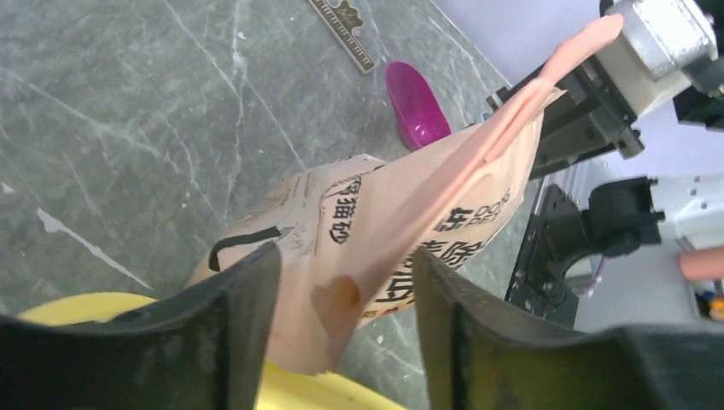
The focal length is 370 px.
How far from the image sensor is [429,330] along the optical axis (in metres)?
0.114

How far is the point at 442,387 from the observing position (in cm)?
9.7

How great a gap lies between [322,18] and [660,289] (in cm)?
76.5

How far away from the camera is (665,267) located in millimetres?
727

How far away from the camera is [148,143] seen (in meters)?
0.325

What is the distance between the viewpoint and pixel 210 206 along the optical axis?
0.334 meters

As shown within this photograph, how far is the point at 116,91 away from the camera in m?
0.326

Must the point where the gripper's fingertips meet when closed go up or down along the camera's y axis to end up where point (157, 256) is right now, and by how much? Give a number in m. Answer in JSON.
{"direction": "down", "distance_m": 0.023}

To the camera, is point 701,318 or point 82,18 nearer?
point 82,18

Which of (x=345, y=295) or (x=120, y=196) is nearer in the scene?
(x=345, y=295)

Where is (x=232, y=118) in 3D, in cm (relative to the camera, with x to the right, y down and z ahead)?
(-13.0, -9.0, 37.2)

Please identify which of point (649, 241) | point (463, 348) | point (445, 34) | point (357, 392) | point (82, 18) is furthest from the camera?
point (445, 34)

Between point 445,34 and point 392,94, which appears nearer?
point 392,94

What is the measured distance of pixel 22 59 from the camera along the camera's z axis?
298 millimetres

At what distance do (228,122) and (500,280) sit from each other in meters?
0.384

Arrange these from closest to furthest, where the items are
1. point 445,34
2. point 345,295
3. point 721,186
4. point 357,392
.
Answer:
point 345,295 < point 357,392 < point 721,186 < point 445,34

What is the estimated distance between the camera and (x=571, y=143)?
23.0cm

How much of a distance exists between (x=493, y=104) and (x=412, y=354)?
0.260 m

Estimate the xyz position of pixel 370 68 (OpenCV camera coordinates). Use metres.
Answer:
(0.013, -0.184, 0.490)

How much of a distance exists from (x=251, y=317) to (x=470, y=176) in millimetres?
88

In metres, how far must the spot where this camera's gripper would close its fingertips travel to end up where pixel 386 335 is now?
0.259

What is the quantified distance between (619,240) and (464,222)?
1.352 feet

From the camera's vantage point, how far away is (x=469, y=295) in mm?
92

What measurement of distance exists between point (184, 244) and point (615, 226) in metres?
0.483

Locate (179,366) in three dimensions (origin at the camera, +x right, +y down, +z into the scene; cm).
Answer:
(-3.4, 2.9, 6.8)

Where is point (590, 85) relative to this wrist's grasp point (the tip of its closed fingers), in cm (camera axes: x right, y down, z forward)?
(13.9, -8.8, 6.3)

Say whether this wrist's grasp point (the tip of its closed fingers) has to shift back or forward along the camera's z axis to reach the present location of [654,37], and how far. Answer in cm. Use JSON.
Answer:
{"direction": "forward", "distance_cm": 1.9}
